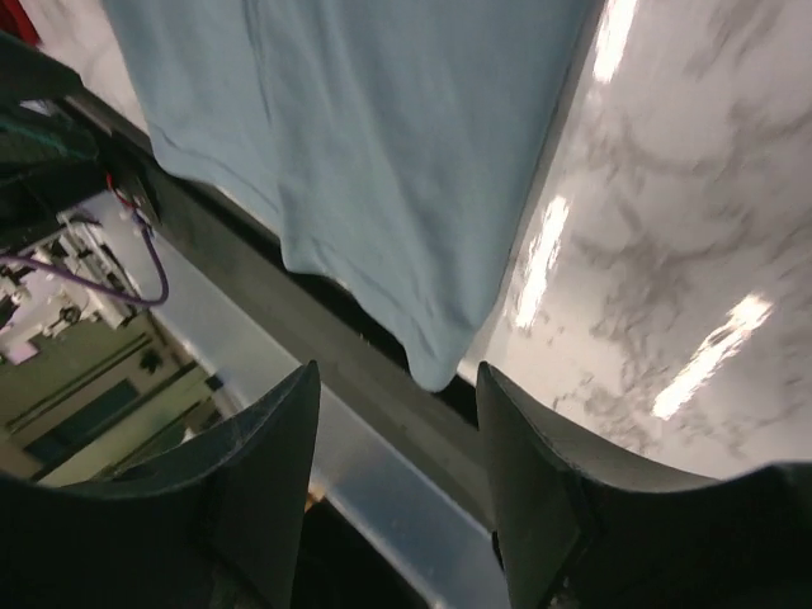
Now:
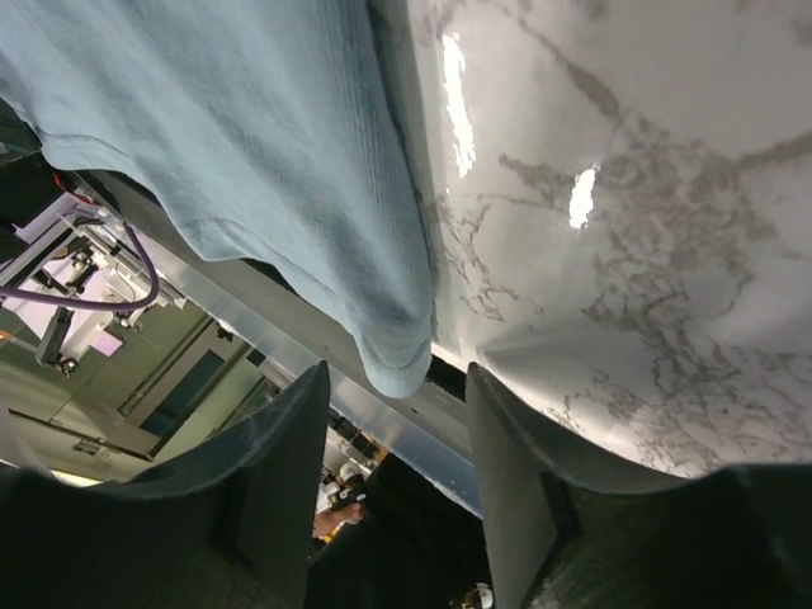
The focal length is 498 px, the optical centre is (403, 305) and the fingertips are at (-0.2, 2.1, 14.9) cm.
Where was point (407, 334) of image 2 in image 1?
[463, 337]
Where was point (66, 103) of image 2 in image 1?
[210, 127]
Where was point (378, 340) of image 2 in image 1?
[438, 338]
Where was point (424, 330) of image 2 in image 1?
[473, 339]
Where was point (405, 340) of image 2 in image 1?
[459, 342]
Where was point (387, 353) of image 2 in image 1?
[441, 349]
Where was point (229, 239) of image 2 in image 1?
[315, 255]
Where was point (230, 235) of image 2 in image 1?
[318, 253]
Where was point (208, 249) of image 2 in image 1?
[295, 261]
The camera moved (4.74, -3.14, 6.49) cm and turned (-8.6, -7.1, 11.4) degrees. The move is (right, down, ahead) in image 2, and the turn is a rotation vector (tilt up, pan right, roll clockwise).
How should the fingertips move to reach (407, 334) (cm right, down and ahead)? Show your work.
Same point in image 1: (463, 337)
Lens distortion: small
Without the rotation = (463, 337) rotated by (8.6, 7.1, -11.4) degrees = (525, 243)
Disparity in x = 525 - 407 = 118 px
Pixels from centre = 525 - 403 = 122 px
Depth = (focal length * move right - pixels from centre * move ahead) / disparity = (498 * 4.74 - 122 * 6.49) / 118 = (2360.52 - 791.78) / 118 = 1568.74 / 118 = 13.3 cm
Right of the camera = (x - centre x) * depth / focal length = (407 - 403) * 13.3 / 498 = 0.1 cm
Down from the camera = (y - centre y) * depth / focal length = (334 - 305) * 13.3 / 498 = 0.8 cm
Offset = (right, down, depth) - fingertips = (0.1, 0.8, 13.3) - (-0.2, 2.1, 14.9) = (0.3, -1.3, -1.6) cm
Between the fingers? no
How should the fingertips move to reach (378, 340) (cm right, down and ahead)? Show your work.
Same point in image 1: (438, 338)
Lens distortion: small
Without the rotation = (438, 338) rotated by (8.6, 7.1, -11.4) degrees = (499, 249)
Disparity in x = 499 - 378 = 121 px
Pixels from centre = 499 - 403 = 96 px
Depth = (focal length * move right - pixels from centre * move ahead) / disparity = (498 * 4.74 - 96 * 6.49) / 121 = (2360.52 - 623.04) / 121 = 1737.48 / 121 = 14.4 cm
Right of the camera = (x - centre x) * depth / focal length = (378 - 403) * 14.4 / 498 = -0.7 cm
Down from the camera = (y - centre y) * depth / focal length = (340 - 305) * 14.4 / 498 = 1.0 cm
Offset = (right, down, depth) - fingertips = (-0.7, 1.0, 14.4) - (-0.2, 2.1, 14.9) = (-0.5, -1.1, -0.5) cm
Between the fingers? maybe
